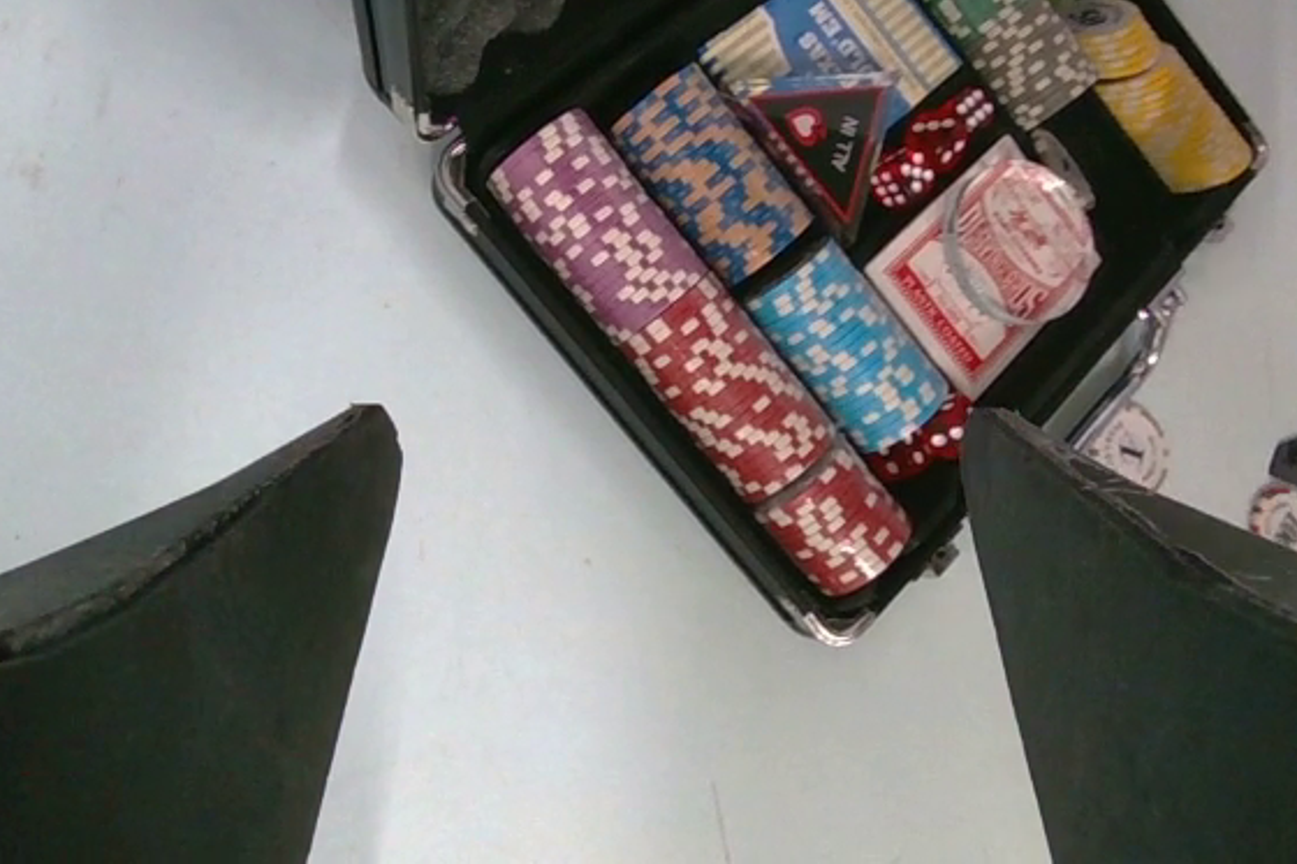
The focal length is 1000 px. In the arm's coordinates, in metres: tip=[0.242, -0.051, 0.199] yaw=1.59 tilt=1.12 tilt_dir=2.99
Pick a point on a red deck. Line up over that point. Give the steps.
Red deck: pixel (948, 320)
Going straight down, the gripper lands at: (482, 477)
Error right in the image ≈ 0.165 m
Error up in the image ≈ 0.059 m
Image right, in the arm's axes = (cos(yaw), sin(yaw)) = (cos(1.59), sin(1.59)) = (-0.019, 1.000)
Image up, in the arm's axes = (-sin(yaw), cos(yaw)) = (-1.000, -0.019)
Move = error right * image right + error up * image up = 0.165 * (-0.019, 1.000) + 0.059 * (-1.000, -0.019) = (-0.062, 0.164) m
New position = tip + move = (0.242, -0.051) + (-0.062, 0.164) = (0.180, 0.113) m
Length of the move = sqrt((-0.062)^2 + 0.164^2) = 0.175 m
Lined up before the move (within 0.02 m)? 0.175 >= 0.02, so no
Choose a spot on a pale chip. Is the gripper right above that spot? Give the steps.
Pale chip: pixel (1008, 235)
Going straight down, the gripper lands at: (482, 477)
Error right in the image ≈ 0.191 m
Error up in the image ≈ 0.092 m
Image right, in the arm's axes = (cos(yaw), sin(yaw)) = (cos(1.59), sin(1.59)) = (-0.019, 1.000)
Image up, in the arm's axes = (-sin(yaw), cos(yaw)) = (-1.000, -0.019)
Move = error right * image right + error up * image up = 0.191 * (-0.019, 1.000) + 0.092 * (-1.000, -0.019) = (-0.096, 0.189) m
New position = tip + move = (0.242, -0.051) + (-0.096, 0.189) = (0.146, 0.138) m
Length of the move = sqrt((-0.096)^2 + 0.189^2) = 0.212 m
Lined up (within 0.02 m)? 0.212 >= 0.02, so no
